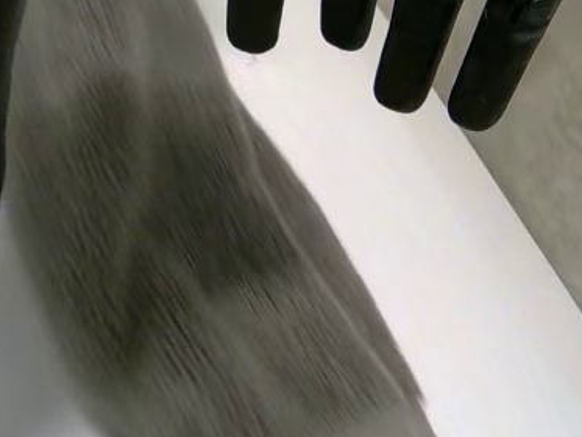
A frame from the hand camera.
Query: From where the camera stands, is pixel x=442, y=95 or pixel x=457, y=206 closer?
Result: pixel x=457, y=206
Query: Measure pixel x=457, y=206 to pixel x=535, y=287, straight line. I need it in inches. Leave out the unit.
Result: 4.4
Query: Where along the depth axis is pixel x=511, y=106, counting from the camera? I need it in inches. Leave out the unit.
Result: 25.9
